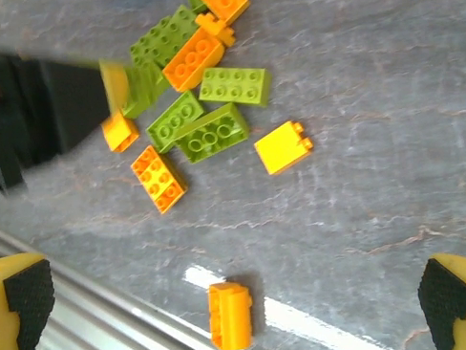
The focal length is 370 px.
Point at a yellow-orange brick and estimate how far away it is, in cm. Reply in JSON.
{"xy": [283, 147], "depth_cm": 31.9}
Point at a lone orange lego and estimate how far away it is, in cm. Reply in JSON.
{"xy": [230, 316], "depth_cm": 30.2}
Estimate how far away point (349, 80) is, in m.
0.32
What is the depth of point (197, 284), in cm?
35.3
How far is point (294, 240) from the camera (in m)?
0.32
